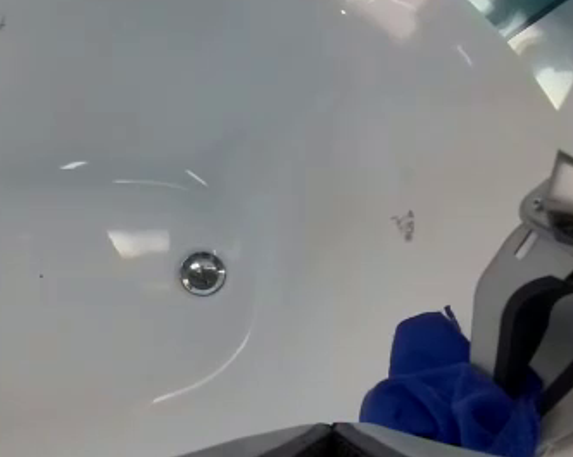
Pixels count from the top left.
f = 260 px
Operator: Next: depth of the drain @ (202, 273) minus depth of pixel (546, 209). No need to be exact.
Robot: 31 cm
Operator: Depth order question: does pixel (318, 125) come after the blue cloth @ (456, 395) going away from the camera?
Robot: yes
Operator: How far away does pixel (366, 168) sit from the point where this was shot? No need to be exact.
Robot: 30 cm
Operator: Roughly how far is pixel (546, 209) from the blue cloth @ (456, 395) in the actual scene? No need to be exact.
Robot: 10 cm
